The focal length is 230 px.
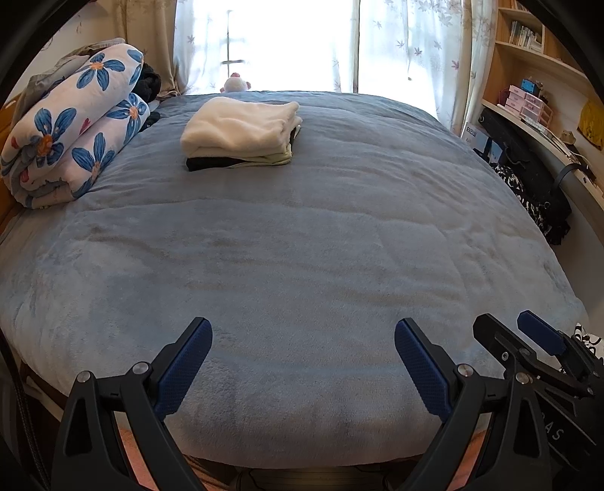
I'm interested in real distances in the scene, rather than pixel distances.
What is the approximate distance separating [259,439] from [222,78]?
5.266 ft

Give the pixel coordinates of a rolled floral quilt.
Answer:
(72,128)

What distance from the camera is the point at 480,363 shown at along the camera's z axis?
0.706 ft

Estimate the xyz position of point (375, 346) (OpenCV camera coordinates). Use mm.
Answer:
(84, 102, 240)

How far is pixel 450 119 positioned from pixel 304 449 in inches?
62.36

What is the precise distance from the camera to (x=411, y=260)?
1.079 feet

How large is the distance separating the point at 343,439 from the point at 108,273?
0.398 metres

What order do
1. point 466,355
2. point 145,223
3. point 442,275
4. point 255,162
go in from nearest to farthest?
point 466,355
point 442,275
point 145,223
point 255,162

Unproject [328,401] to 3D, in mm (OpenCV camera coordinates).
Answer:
(27, 143, 197)

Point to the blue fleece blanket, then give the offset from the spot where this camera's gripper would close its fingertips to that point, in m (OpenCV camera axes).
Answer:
(302,234), offset (0.002, -0.068, 0.223)

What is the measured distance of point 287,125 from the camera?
487 millimetres

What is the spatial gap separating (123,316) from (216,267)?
0.154 m

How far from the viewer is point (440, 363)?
68 mm

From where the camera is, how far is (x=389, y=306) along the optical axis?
0.906 feet

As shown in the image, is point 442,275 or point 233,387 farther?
point 442,275

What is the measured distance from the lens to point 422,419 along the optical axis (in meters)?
0.175

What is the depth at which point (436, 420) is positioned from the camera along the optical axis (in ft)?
0.559

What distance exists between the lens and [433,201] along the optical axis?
1.474 feet

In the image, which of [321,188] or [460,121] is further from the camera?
[460,121]
